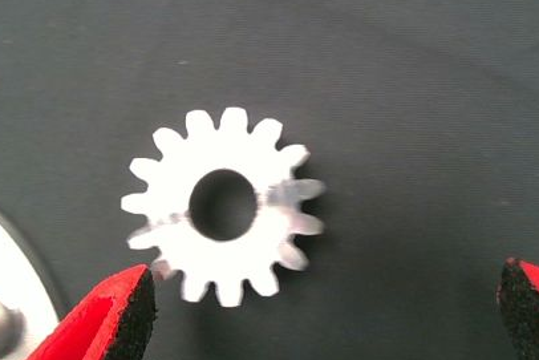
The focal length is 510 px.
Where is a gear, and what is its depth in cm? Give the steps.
Pixel: (213, 149)
Edges: (154, 139), (291, 269)
Size in pixels = √((291 - 154)² + (269 - 139)²) = 189 px
Real size ≈ 3.9 cm
Depth = focal length · real size / size in pixels = 510 · 3.9 / 189 = 10.5 cm
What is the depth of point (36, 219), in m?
0.130
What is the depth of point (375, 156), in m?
0.131
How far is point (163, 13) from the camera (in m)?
0.135
